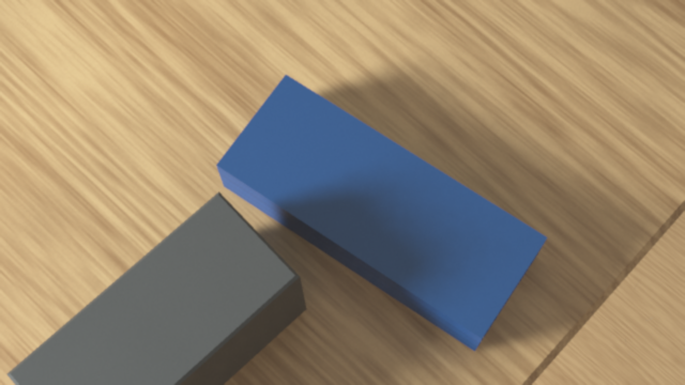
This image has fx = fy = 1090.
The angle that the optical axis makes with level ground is 71 deg.
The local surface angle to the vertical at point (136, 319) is 90 deg.
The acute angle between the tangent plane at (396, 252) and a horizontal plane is 0 deg.
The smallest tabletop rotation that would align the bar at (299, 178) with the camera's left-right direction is 34 deg.
